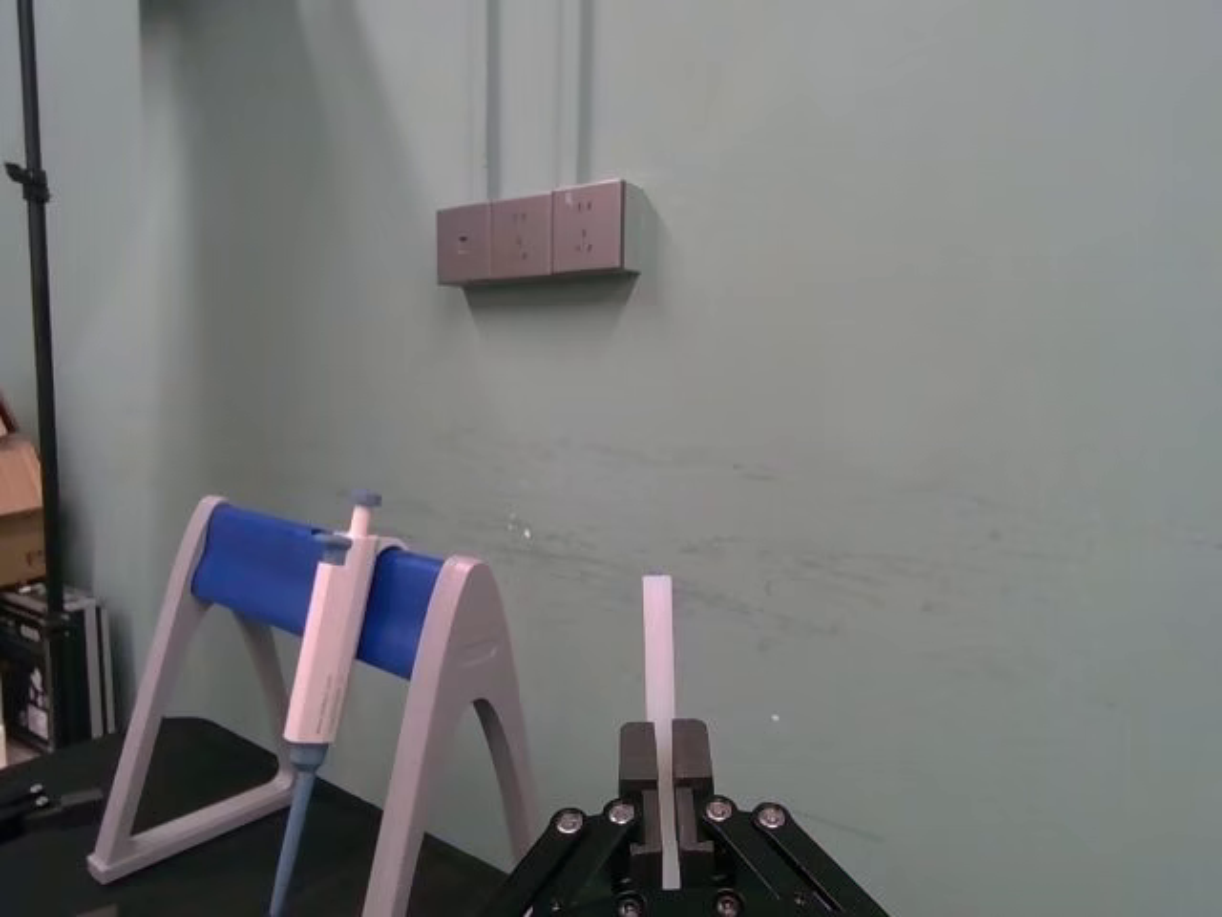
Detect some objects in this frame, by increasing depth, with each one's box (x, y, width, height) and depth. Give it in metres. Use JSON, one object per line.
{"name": "wall power socket", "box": [437, 180, 212, 107], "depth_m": 0.747}
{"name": "cardboard box", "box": [0, 434, 46, 152], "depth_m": 1.496}

